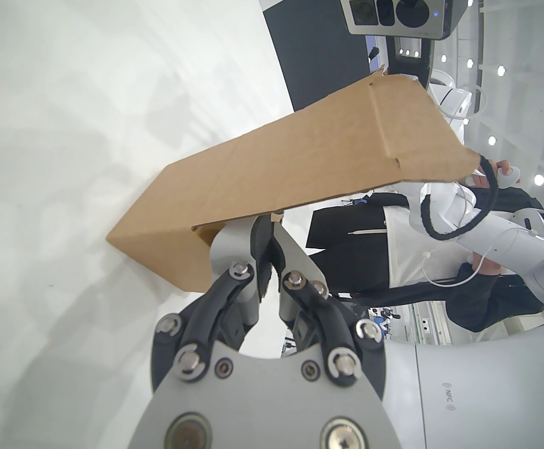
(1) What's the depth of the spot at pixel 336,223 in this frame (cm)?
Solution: 83.3 centimeters
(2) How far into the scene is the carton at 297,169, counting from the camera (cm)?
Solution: 8.6 centimeters
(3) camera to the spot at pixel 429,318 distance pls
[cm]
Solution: 394.3 centimeters
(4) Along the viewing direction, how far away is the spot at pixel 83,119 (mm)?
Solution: 121 millimeters
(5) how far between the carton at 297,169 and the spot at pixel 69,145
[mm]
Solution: 136 millimeters
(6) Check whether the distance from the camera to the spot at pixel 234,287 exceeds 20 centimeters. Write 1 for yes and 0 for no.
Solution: 0
